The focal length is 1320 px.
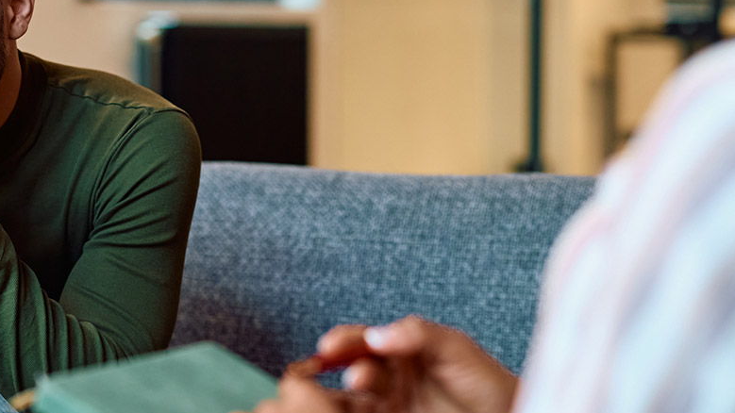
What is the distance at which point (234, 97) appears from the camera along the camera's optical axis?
473 centimetres

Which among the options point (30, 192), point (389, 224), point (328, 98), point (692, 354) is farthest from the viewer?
point (328, 98)

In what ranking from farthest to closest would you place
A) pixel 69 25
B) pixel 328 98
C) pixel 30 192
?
pixel 328 98 → pixel 69 25 → pixel 30 192

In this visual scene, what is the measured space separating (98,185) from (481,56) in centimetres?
520

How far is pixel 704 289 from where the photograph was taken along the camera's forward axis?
21.9 inches

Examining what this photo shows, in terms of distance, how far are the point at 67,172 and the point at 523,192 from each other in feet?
2.12

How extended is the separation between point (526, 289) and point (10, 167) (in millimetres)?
693

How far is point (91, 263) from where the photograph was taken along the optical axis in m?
1.43

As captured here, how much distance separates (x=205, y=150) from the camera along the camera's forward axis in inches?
185

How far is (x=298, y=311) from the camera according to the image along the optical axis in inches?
70.8

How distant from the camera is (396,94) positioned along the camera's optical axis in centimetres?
585

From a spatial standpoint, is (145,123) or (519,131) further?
(519,131)

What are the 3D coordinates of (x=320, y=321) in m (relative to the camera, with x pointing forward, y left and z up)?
(1.79, 0.06, -0.16)

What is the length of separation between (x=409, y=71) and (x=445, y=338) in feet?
16.7

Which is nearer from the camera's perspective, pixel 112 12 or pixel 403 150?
pixel 112 12

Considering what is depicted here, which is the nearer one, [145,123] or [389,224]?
[145,123]

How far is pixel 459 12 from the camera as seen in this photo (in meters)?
6.33

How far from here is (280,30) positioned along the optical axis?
490 centimetres

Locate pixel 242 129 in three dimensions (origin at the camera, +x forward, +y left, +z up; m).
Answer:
(4.81, 0.45, 0.28)

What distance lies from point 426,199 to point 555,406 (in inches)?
48.3

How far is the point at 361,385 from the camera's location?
2.81 ft

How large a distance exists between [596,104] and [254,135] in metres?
2.60

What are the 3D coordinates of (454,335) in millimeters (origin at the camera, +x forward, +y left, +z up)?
(916, -59, -88)
